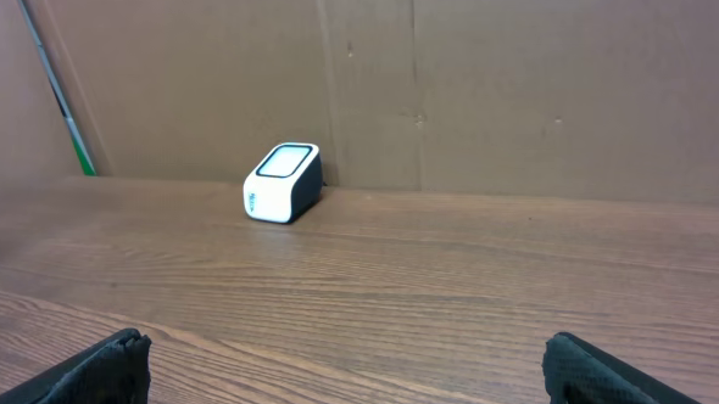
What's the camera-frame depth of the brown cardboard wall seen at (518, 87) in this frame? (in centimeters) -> 53.9 centimeters
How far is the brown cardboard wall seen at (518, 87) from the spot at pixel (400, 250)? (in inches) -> 10.9 inches
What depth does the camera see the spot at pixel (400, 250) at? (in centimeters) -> 49.3 centimeters
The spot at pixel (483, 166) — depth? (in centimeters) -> 60.3 centimeters
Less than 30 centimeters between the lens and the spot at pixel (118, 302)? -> nope
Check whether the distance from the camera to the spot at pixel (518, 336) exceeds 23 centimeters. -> yep
